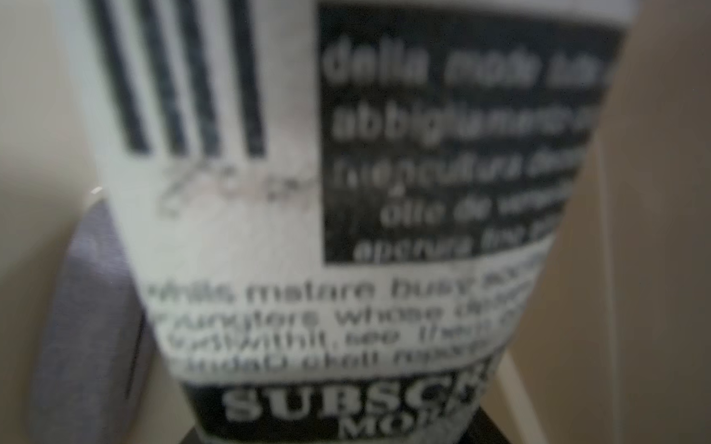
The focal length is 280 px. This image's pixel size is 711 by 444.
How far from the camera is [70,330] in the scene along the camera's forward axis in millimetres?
167

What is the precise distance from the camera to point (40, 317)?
0.541 ft

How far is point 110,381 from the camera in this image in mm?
178

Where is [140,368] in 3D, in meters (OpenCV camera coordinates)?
(-0.150, 0.096, 0.192)

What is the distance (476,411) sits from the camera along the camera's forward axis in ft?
0.232

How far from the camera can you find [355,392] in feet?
0.187

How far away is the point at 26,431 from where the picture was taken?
0.148 meters

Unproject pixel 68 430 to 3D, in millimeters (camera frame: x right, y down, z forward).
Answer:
(-168, 114, 160)

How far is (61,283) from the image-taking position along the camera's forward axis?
0.168 meters

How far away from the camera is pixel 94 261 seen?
0.579ft

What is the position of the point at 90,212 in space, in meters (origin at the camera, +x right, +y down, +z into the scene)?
(-0.176, -0.006, 0.182)

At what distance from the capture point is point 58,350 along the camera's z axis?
6.36 inches
